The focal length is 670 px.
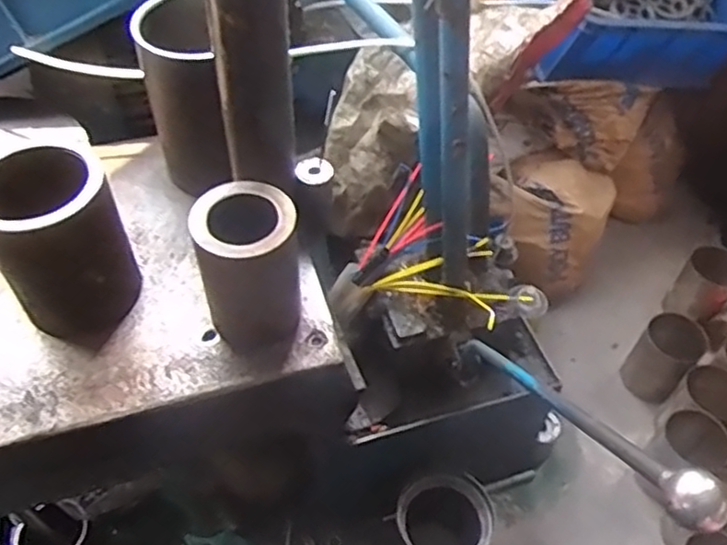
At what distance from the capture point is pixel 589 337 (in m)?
1.157

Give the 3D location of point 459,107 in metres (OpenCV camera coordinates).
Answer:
(0.085, -0.147, 0.598)

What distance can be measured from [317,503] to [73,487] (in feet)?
1.224

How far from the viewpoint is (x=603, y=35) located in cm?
101.1

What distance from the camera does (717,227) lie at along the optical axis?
51.58 inches

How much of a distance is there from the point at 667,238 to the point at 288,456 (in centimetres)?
90.1

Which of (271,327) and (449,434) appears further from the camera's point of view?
(449,434)

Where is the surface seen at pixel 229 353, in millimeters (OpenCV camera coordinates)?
(-126, 76, 632)

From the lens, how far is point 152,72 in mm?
678

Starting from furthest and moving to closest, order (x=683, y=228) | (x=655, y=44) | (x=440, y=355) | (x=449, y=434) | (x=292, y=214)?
(x=683, y=228) → (x=655, y=44) → (x=449, y=434) → (x=440, y=355) → (x=292, y=214)

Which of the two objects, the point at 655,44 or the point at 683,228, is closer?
the point at 655,44

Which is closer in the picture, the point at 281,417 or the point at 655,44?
the point at 281,417

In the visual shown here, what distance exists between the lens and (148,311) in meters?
0.664

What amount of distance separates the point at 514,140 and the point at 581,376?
41.5 centimetres

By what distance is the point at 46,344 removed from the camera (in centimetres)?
64.1

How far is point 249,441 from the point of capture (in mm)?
696

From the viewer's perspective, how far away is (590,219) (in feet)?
3.675

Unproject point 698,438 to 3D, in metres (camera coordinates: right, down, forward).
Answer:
(0.479, 0.237, 0.961)

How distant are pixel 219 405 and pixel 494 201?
642 mm

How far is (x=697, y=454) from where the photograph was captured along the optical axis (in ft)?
3.148

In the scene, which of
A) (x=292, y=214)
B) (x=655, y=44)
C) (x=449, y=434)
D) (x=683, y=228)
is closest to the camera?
(x=292, y=214)

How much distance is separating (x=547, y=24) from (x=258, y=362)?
49.1 centimetres

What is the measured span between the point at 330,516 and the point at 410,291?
37.2 cm
